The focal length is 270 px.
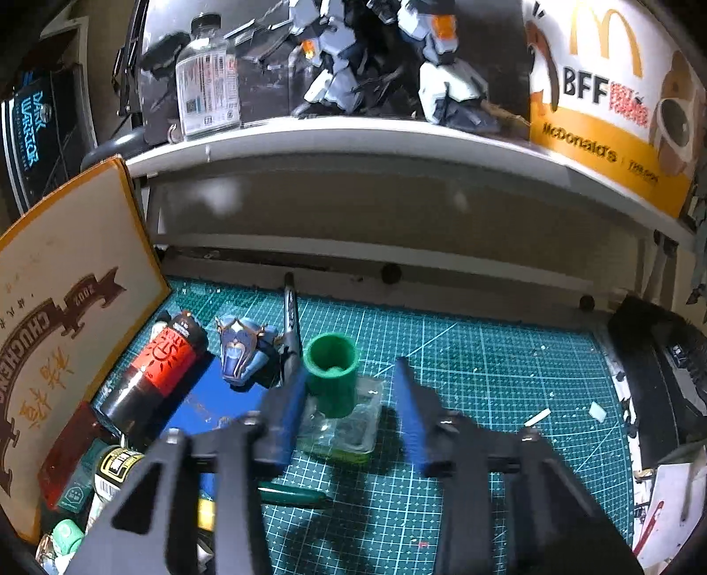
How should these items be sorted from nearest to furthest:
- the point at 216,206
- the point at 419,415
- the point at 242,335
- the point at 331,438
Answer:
1. the point at 419,415
2. the point at 331,438
3. the point at 242,335
4. the point at 216,206

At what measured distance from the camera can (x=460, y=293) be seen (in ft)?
0.78

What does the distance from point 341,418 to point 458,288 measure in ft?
0.57

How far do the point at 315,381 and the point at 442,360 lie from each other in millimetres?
121

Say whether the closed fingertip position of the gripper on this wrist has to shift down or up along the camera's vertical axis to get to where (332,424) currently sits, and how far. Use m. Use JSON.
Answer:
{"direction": "down", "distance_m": 0.025}

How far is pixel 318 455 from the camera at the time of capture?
0.447 feet

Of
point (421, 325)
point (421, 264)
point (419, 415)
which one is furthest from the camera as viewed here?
point (421, 264)

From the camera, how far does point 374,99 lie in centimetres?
17.8

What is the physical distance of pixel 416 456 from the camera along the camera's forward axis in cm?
7.0

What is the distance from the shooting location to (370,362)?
187mm

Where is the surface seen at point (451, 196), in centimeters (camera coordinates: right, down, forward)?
(9.1, -9.2, 22.8)

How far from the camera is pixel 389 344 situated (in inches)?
7.82

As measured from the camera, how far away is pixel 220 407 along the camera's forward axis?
0.14 metres

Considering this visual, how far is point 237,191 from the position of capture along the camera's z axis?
10.54 inches

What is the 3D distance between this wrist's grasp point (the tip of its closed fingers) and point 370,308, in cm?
10.1

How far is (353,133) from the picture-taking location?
0.427ft

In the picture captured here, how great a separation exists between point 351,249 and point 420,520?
224mm

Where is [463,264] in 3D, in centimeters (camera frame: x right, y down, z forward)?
(10.3, -3.0, 23.9)

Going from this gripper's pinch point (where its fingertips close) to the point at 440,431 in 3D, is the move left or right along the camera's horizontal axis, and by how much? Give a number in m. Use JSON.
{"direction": "right", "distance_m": 0.027}

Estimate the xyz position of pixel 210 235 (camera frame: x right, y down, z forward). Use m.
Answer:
(-0.165, -0.071, 0.281)

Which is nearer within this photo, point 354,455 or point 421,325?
point 354,455

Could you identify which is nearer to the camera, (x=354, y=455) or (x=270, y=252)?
(x=354, y=455)

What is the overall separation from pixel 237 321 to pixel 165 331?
56 millimetres

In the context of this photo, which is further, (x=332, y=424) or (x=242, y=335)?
(x=242, y=335)

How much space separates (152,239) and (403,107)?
344mm

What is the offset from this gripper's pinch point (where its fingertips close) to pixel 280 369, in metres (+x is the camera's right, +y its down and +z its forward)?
(-0.047, 0.013, 0.040)

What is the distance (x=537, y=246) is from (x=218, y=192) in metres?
0.35
